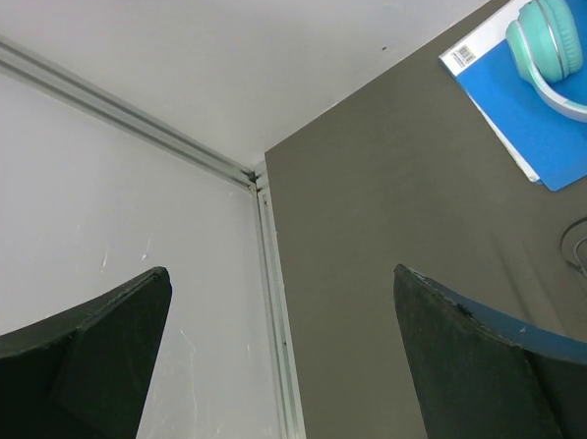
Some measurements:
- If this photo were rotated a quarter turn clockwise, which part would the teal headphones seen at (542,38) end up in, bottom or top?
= bottom
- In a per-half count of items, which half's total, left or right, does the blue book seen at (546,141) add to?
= right
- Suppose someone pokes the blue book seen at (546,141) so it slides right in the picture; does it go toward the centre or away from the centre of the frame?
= away from the centre
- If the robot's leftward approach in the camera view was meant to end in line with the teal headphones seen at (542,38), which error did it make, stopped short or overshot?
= overshot
